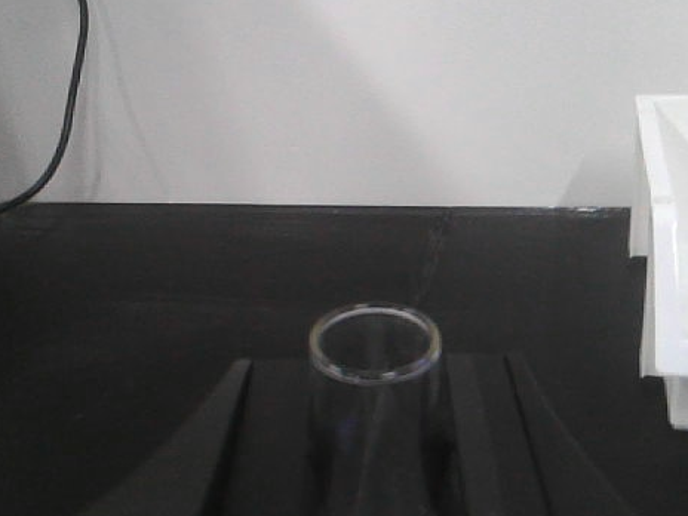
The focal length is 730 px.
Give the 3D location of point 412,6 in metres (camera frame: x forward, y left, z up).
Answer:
(0.575, -0.054, 0.201)

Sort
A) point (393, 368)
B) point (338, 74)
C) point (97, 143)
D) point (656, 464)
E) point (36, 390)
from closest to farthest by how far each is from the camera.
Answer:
1. point (393, 368)
2. point (656, 464)
3. point (36, 390)
4. point (338, 74)
5. point (97, 143)

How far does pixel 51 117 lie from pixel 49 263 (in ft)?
0.509

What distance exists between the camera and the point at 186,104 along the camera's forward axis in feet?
2.229

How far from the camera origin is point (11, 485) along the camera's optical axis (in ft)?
1.385

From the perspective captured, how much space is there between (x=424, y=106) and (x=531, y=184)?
11.4 centimetres

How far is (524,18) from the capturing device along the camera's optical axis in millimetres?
553

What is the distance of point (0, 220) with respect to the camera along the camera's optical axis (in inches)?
30.68

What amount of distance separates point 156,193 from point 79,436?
334 mm

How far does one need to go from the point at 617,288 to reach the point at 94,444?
14.02 inches

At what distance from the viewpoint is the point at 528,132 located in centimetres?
59.5

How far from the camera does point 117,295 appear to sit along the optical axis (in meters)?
0.599

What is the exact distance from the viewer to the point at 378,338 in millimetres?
104

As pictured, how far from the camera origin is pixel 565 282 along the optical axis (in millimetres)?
528

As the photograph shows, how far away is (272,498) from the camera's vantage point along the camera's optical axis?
0.277 feet

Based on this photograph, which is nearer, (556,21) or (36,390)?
(36,390)

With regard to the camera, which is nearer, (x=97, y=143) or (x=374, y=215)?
(x=374, y=215)

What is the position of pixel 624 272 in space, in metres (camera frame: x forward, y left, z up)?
(0.528, -0.205, -0.011)

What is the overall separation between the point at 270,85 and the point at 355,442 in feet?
1.901

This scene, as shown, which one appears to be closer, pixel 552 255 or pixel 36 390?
pixel 36 390

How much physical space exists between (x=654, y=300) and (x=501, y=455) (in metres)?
0.297

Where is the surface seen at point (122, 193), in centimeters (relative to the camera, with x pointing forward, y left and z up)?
(74.8, 22.5, 6.5)

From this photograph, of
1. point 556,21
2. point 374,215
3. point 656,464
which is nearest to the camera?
point 656,464
